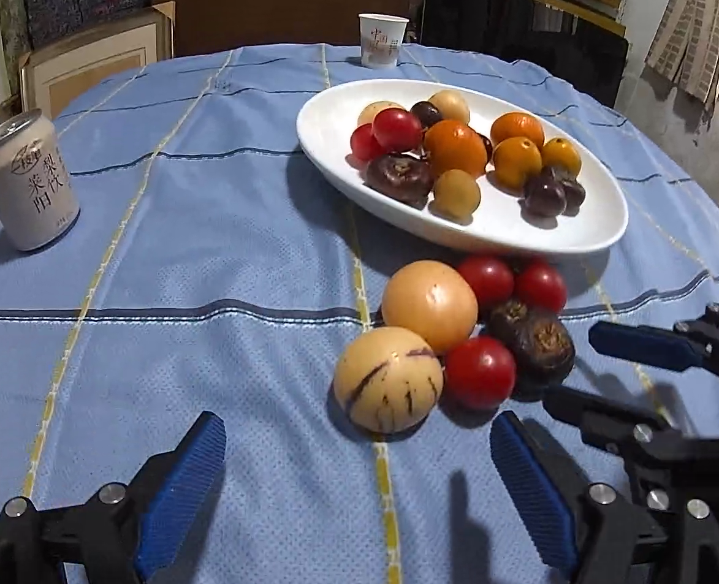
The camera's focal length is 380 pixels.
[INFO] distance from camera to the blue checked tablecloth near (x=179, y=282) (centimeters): 18
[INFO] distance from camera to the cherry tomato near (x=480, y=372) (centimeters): 14
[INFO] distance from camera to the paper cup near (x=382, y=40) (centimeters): 46
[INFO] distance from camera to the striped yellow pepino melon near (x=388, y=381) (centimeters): 13
